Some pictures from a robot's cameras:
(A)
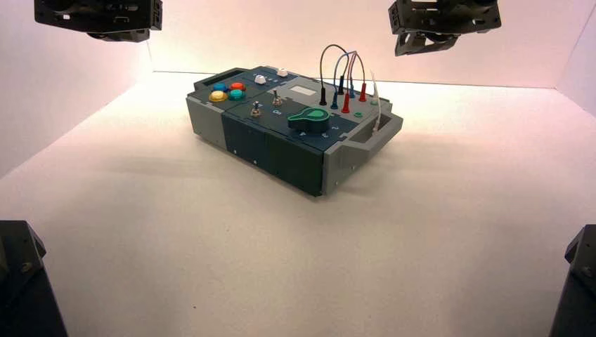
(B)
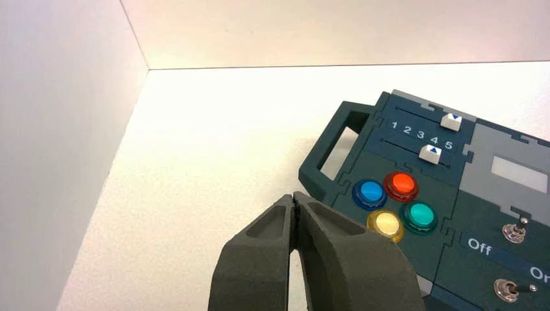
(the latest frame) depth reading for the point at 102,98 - 40 centimeters
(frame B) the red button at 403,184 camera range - 27 centimeters
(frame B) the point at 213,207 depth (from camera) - 37 centimeters
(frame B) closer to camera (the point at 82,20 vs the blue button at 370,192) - The blue button at 370,192
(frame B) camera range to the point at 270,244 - 8 centimeters
